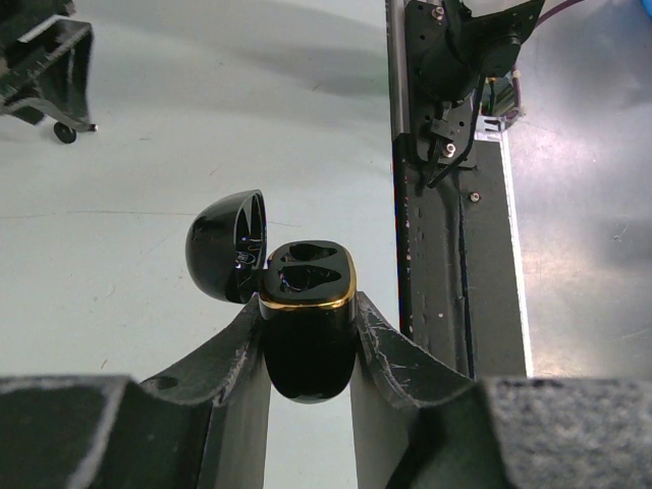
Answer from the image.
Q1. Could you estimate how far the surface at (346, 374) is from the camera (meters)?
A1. about 0.101 meters

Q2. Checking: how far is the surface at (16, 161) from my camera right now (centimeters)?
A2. about 34.0 centimeters

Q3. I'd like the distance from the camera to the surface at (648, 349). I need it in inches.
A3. about 18.5 inches

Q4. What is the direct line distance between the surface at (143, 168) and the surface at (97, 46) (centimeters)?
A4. about 12.2 centimeters

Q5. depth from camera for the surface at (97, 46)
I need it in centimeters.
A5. about 38.2 centimeters

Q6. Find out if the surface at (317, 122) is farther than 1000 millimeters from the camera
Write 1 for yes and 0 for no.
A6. 0

